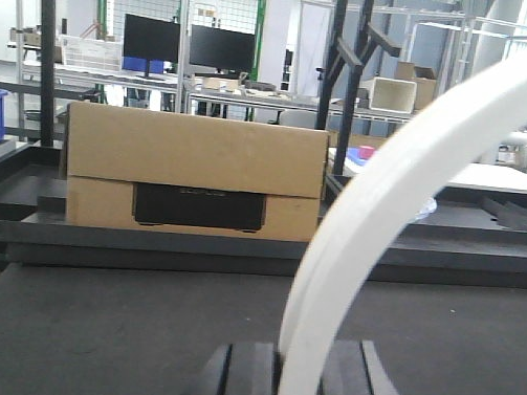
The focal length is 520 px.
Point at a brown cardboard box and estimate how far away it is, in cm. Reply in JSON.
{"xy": [124, 149], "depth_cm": 89.4}
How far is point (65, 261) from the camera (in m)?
0.908
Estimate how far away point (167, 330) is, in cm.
78.8
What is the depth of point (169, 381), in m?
0.673
